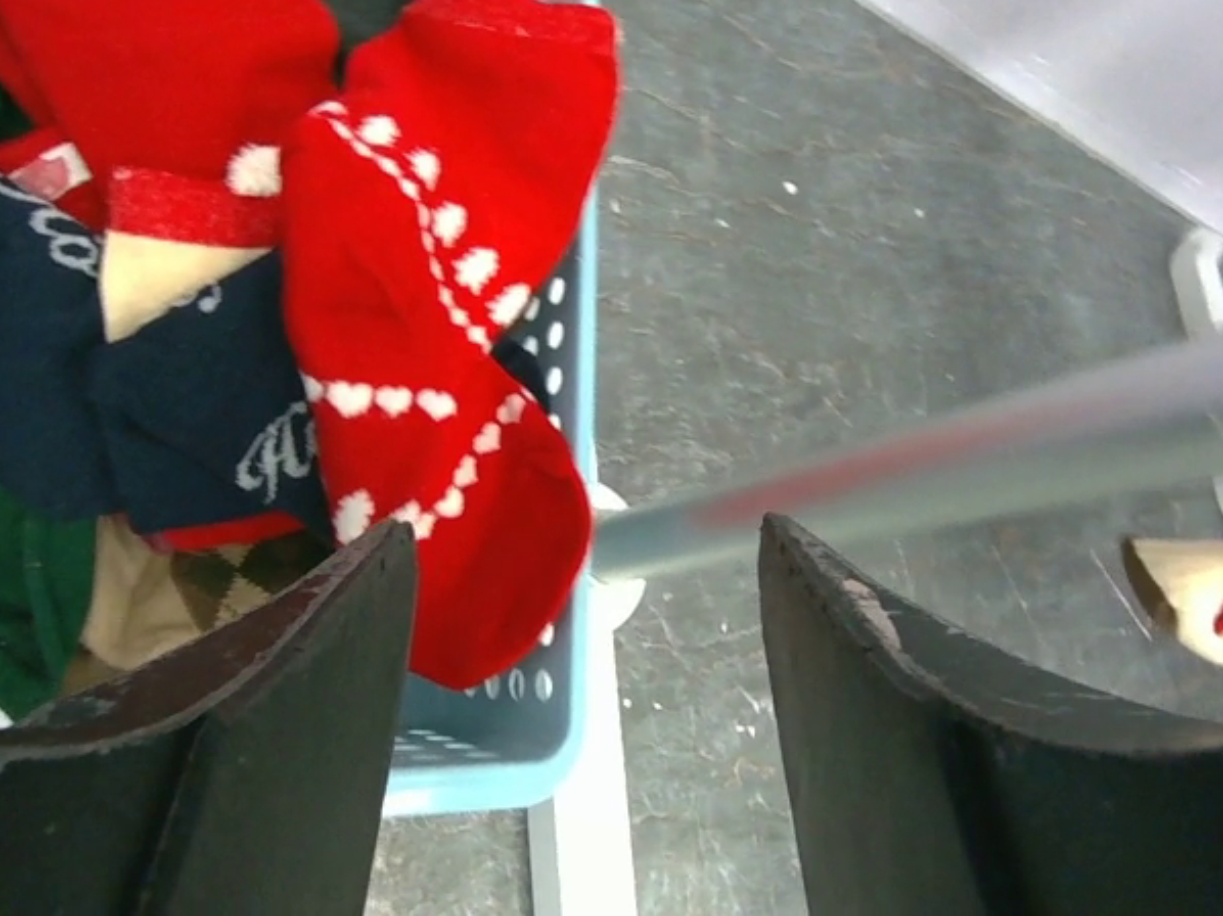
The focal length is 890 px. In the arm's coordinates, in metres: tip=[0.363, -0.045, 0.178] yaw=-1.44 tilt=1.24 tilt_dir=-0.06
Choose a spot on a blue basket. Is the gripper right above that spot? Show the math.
Blue basket: at (567, 375)
Where the gripper would land: (339, 624)
Gap right in the picture ≈ 0.041 m
Gap up in the picture ≈ 0.067 m
Picture right, in the arm's axes = (cos(yaw), sin(yaw)) = (cos(-1.44), sin(-1.44)) = (0.130, -0.991)
Picture up, in the arm's axes = (-sin(yaw), cos(yaw)) = (0.991, 0.130)
Move = gap right × picture right + gap up × picture up = 0.041 × (0.130, -0.991) + 0.067 × (0.991, 0.130) = (0.072, -0.032) m
Goal = tip + move = (0.363, -0.045) + (0.072, -0.032) = (0.435, -0.077) m
Length of the move = √(0.072² + (-0.032)²) = 0.079 m
Lined up (within 0.02 m)? 0.079 ≥ 0.02, so no
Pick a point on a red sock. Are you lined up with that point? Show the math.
Red sock: at (432, 344)
Where the gripper would land: (339, 624)
Gap right in the picture ≈ -0.006 m (measured in the arm's xy plane; from this camera angle, the point appears right of the landing spot)
Gap up in the picture ≈ 0.060 m
Picture right, in the arm's axes = (cos(yaw), sin(yaw)) = (cos(-1.44), sin(-1.44)) = (0.130, -0.991)
Picture up, in the arm's axes = (-sin(yaw), cos(yaw)) = (0.991, 0.130)
Move = gap right × picture right + gap up × picture up = -0.006 × (0.130, -0.991) + 0.060 × (0.991, 0.130) = (0.059, 0.014) m
Goal = tip + move = (0.363, -0.045) + (0.059, 0.014) = (0.422, -0.031) m
Length of the move = √(0.059² + 0.014²) = 0.061 m
Lined up (within 0.02 m)? 0.061 ≥ 0.02, so no
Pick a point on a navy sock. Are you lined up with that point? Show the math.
Navy sock: at (3, 334)
Where the gripper would land: (339, 624)
Gap right in the picture ≈ -0.098 m
Gap up in the picture ≈ 0.054 m
Picture right, in the arm's axes = (cos(yaw), sin(yaw)) = (cos(-1.44), sin(-1.44)) = (0.130, -0.991)
Picture up, in the arm's axes = (-sin(yaw), cos(yaw)) = (0.991, 0.130)
Move = gap right × picture right + gap up × picture up = -0.098 × (0.130, -0.991) + 0.054 × (0.991, 0.130) = (0.041, 0.104) m
Goal = tip + move = (0.363, -0.045) + (0.041, 0.104) = (0.404, 0.059) m
Length of the move = √(0.041² + 0.104²) = 0.112 m
Lined up (within 0.02 m)? 0.112 ≥ 0.02, so no
